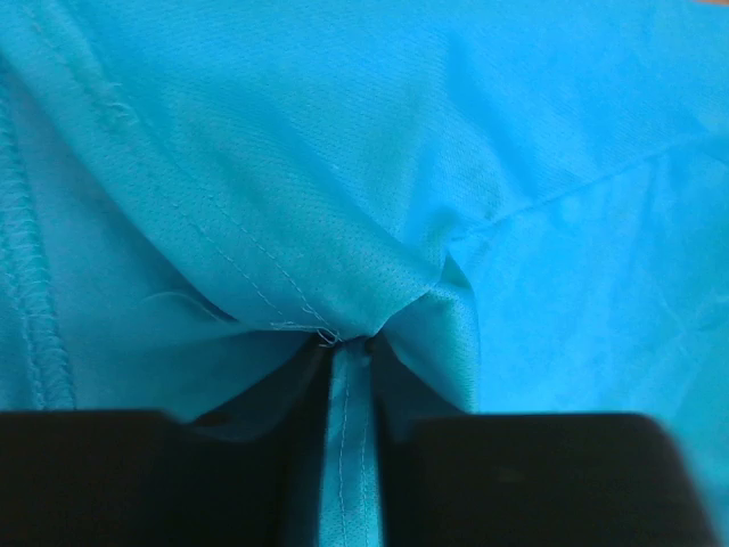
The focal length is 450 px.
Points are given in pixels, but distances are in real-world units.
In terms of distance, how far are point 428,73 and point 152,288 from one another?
0.351 ft

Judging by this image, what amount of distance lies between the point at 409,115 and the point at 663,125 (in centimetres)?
14.1

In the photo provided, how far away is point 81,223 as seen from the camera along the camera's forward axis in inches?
4.24

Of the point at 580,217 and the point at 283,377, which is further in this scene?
the point at 580,217

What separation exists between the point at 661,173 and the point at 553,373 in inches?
4.39

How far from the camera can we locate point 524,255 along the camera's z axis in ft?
0.605

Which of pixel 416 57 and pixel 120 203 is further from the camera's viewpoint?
pixel 416 57

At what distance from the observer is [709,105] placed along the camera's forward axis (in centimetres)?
21.5

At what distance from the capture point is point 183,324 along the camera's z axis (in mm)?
124

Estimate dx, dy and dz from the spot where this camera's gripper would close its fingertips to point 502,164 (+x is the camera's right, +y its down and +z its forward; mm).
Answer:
(57, -61, 17)

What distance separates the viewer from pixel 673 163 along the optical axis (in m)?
0.218

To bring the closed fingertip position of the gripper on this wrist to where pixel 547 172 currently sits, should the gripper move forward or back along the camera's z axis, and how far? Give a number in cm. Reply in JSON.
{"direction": "forward", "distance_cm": 2.9}

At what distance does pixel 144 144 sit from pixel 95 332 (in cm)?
5.0

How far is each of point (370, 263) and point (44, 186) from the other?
8.6 centimetres

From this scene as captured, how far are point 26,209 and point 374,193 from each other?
3.63 inches

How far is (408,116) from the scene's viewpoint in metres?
0.144

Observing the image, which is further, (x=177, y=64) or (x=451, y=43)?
(x=451, y=43)

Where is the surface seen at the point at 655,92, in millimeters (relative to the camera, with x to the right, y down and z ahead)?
(130, -84, 199)

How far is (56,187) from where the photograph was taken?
0.104 metres

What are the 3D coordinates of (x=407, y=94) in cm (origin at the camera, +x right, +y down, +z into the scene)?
(1.3, -5.9, 14.2)

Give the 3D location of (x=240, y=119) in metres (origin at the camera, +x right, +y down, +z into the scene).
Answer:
(-0.034, -0.043, 0.119)

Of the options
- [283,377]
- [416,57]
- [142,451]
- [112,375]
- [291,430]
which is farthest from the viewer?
[416,57]

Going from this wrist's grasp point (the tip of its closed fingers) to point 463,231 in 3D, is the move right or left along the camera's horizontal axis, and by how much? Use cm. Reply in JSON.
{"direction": "right", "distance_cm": 4.2}

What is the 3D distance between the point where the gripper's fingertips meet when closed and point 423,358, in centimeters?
2.7

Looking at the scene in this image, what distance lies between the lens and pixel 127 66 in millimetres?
105

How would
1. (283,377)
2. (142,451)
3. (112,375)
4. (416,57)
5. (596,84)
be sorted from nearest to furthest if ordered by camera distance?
(142,451), (283,377), (112,375), (416,57), (596,84)

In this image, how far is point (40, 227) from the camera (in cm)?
10.4
